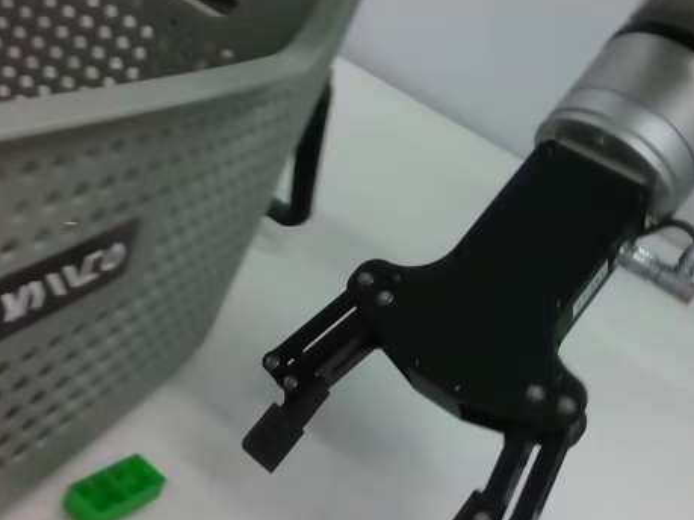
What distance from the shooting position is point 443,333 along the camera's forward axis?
0.937 ft

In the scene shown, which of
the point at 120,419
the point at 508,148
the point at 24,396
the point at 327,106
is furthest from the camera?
the point at 508,148

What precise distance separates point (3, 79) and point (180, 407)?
0.188m

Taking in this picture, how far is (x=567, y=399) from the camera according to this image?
270 mm

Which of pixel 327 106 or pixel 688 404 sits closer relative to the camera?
pixel 327 106

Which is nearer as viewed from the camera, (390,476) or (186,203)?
(186,203)

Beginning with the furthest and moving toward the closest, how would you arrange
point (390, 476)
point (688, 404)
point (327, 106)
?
point (688, 404), point (327, 106), point (390, 476)

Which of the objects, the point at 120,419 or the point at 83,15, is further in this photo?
the point at 83,15

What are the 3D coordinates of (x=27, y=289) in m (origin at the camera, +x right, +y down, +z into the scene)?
(-0.078, 0.007, 0.231)

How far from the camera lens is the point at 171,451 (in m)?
0.360

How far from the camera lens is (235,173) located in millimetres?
318

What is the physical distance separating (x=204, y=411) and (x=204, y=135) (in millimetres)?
152

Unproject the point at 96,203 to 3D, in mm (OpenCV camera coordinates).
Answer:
(-63, -14, 238)

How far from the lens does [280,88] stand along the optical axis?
1.033ft

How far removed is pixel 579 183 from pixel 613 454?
236mm

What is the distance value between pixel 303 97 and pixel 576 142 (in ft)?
0.332

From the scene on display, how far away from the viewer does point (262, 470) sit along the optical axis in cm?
37.1

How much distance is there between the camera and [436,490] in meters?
0.406

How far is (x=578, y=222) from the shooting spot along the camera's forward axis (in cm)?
30.5

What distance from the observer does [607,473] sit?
0.478 metres

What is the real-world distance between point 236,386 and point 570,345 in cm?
26.8

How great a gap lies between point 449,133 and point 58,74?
0.507m

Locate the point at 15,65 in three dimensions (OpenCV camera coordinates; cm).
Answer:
(-15.6, -9.2, 45.0)
